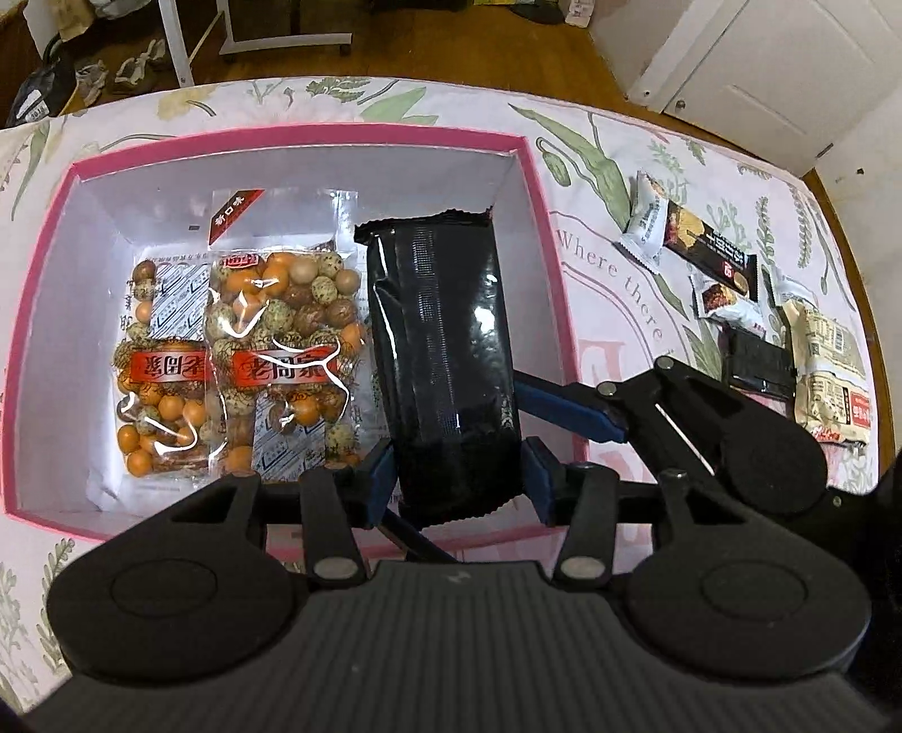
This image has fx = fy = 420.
> Could you tell me how long the black snack pack at (433, 276) is in the real world?
10.3 centimeters
> Grasp planning: width of the black snack pack at (433, 276)?
4.5 centimeters
> checking depth order, the pink box or the black snack pack at (433, 276) nearer the camera?
The black snack pack
